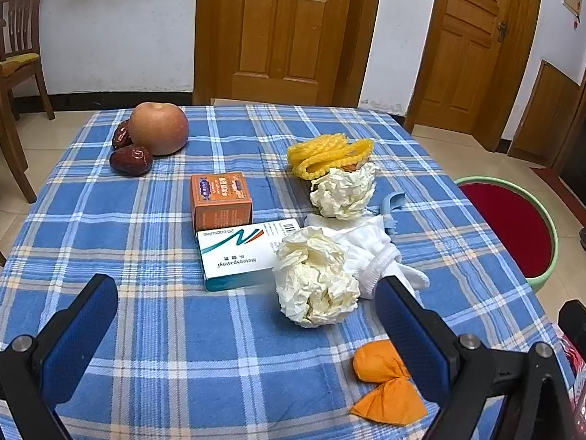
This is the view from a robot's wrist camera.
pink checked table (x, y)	Not in view.
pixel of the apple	[158, 128]
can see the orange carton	Yes.
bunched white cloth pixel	[370, 252]
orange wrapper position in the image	[385, 386]
